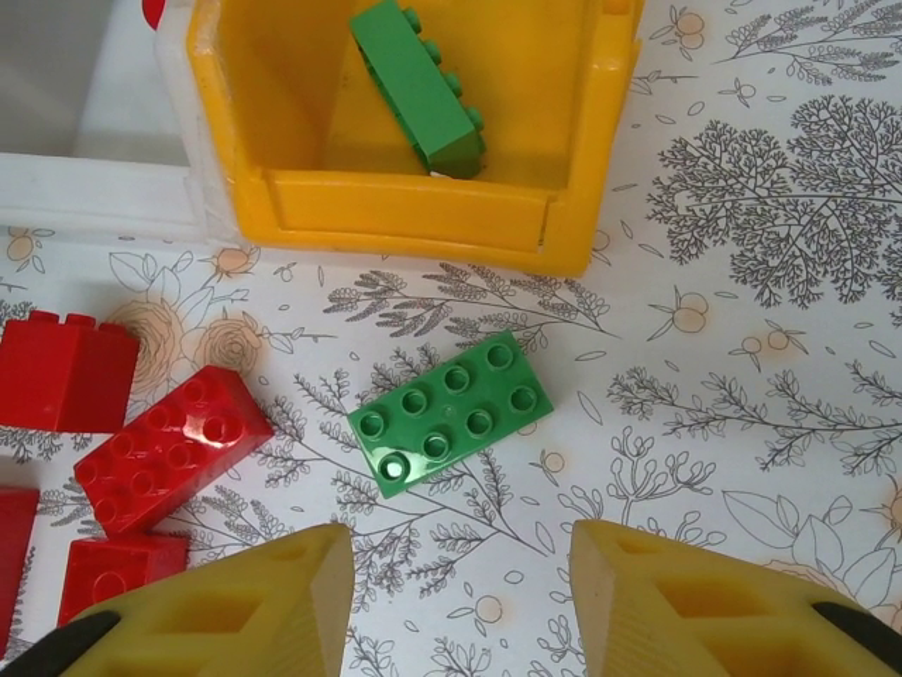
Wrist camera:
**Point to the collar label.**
not in view

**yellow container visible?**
yep

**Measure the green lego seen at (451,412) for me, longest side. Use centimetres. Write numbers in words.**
six centimetres

